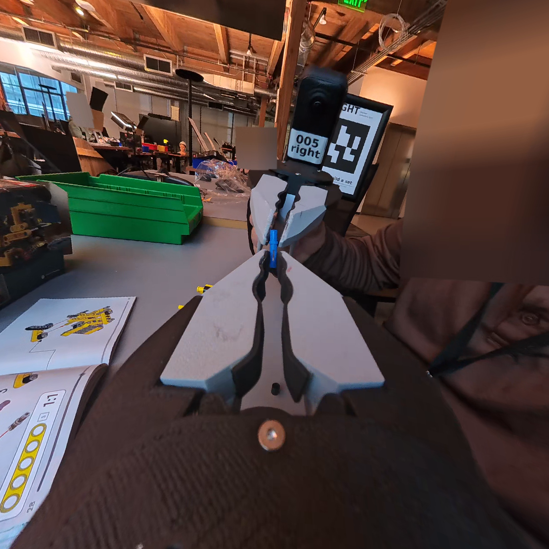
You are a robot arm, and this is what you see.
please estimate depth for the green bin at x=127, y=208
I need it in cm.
45.4 centimetres.
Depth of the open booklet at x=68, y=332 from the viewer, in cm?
23.5 centimetres.
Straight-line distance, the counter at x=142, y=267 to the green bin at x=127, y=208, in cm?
14.9 centimetres.
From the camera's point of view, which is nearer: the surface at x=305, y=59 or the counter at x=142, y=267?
The counter at x=142, y=267.
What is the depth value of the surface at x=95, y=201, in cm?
44.0 centimetres.
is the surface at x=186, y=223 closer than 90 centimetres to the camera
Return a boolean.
True
